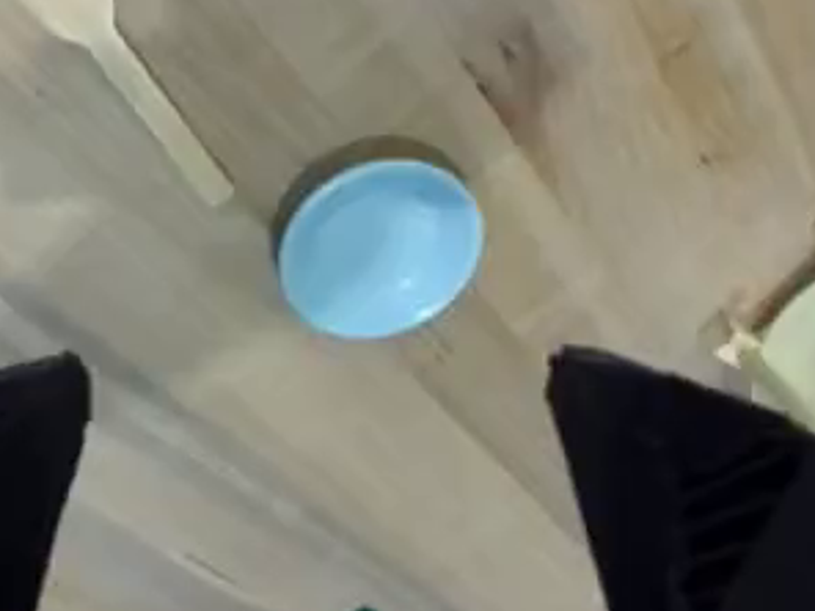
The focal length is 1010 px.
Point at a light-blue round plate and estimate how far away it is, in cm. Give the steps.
Location: (384, 235)
Edges: (285, 296), (474, 201)
Span in the image = sqrt((474 - 285)**2 + (296 - 201)**2) = 212 px
Physical span ~ 7.9 cm
Depth = focal length * physical span / span in the image = 1010 * 7.9 / 212 = 37.6 cm
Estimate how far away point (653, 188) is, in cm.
40.0
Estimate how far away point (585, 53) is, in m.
0.356
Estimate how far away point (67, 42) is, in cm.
31.4
